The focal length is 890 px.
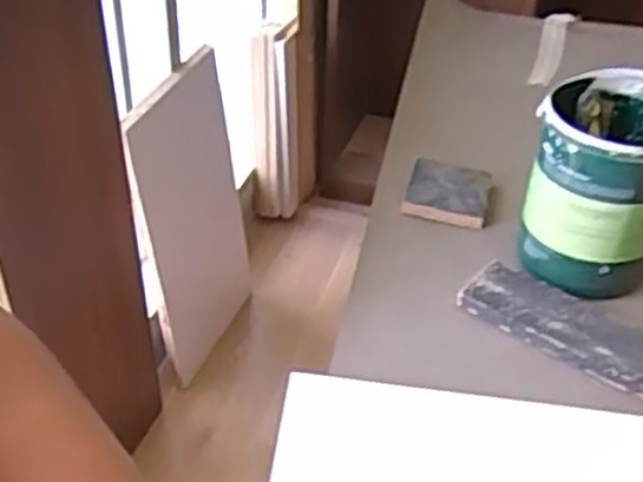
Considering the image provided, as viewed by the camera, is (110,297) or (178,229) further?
(178,229)

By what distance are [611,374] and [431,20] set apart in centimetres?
82.9

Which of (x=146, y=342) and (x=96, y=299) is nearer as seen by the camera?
(x=96, y=299)

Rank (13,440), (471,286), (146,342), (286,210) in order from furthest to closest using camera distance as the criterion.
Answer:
(286,210), (146,342), (471,286), (13,440)

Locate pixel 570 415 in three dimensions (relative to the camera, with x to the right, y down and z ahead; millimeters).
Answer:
(260, 184, 949)

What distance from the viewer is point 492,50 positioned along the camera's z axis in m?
1.604

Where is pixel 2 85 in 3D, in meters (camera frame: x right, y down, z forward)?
(-0.421, -0.205, 1.164)

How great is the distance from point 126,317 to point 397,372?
0.726 metres

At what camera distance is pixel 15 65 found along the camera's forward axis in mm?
1164

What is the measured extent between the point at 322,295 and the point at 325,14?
2.147 feet

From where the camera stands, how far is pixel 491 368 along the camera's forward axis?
1.046 m

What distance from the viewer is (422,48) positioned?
5.206 feet

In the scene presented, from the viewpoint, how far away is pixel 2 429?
317 mm

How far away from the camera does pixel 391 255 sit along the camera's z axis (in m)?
1.183

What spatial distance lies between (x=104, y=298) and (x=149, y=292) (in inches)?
6.22

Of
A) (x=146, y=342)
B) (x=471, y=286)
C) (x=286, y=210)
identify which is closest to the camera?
(x=471, y=286)

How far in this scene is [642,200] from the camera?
1.061 m

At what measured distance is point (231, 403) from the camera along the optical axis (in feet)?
5.747

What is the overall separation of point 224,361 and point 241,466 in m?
0.234

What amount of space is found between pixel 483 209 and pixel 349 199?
3.222 feet

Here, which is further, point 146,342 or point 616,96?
point 146,342

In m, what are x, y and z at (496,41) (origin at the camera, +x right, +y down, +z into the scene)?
(0.305, -0.349, 1.626)

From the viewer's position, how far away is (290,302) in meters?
2.013
